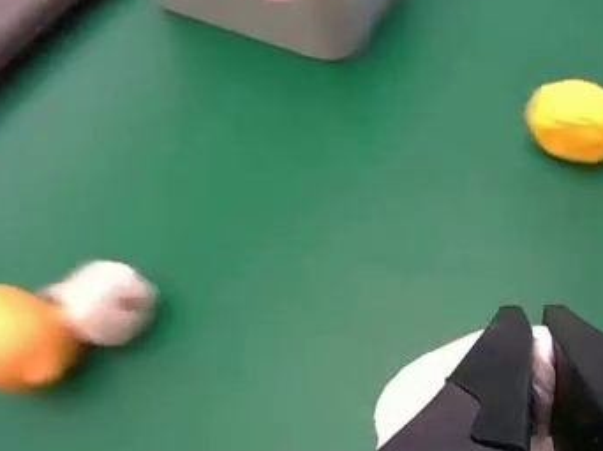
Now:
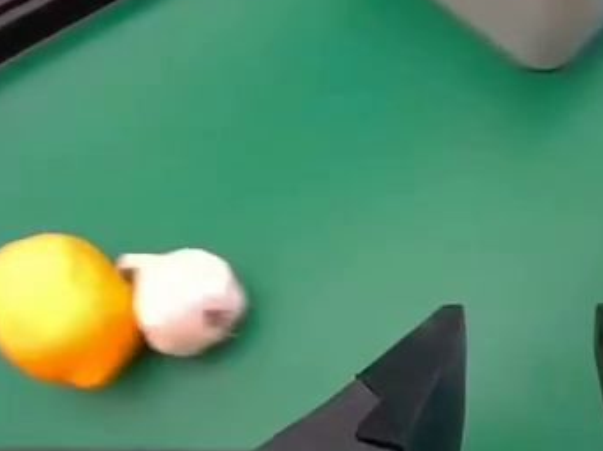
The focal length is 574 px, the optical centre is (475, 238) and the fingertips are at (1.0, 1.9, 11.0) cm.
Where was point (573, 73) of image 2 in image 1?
[366, 57]
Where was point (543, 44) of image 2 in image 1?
[328, 39]
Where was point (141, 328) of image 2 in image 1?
[73, 328]
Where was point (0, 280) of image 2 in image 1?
out of view
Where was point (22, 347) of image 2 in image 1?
out of view
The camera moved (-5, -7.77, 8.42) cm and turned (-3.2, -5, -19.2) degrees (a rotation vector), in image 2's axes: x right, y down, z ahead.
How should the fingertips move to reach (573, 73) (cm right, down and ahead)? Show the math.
Same point in image 1: (366, 57)
Lens distortion: small
Corrected for the turn = (366, 57) rotated by (3.2, 5, 19.2) degrees = (486, 5)
Shift in x = 486 - 573 = -87 px
Pixels from centre = 486 - 475 = 11 px
Depth = (focal length * move right - pixels from centre * move ahead) / shift = (574 * (-5) - 11 * 8.42) / (-87) = (-2870 - 92.62) / (-87) = -2962.62 / (-87) = 34.1 cm
Right of the camera: about 5.9 cm
Down from the camera: about -9.9 cm
Offset = (right, down, depth) - fingertips = (5.9, -9.9, 34.1) - (1.0, 1.9, 11.0) = (4.9, -11.8, 23.1) cm
Would the fingertips close on that exact spot? no
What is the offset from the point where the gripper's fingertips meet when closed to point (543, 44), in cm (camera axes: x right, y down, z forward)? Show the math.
Same point in image 1: (328, 39)
Lens distortion: small
Corrected for the turn = (328, 39) rotated by (3.2, 5, 19.2) degrees = (456, -24)
Shift in x = 456 - 543 = -87 px
Pixels from centre = 456 - 475 = -19 px
Depth = (focal length * move right - pixels from centre * move ahead) / shift = (574 * (-5) - (-19) * 8.42) / (-87) = (-2870 - (-159.98)) / (-87) = -2710.02 / (-87) = 31.1 cm
Right of the camera = (x - centre x) * depth / focal length = (543 - 475) * 31.1 / 574 = 3.7 cm
Down from the camera = (y - centre y) * depth / focal length = (44 - 238) * 31.1 / 574 = -10.5 cm
Offset = (right, down, depth) - fingertips = (3.7, -10.5, 31.1) - (1.0, 1.9, 11.0) = (2.7, -12.4, 20.1) cm
Would the fingertips close on that exact spot? no
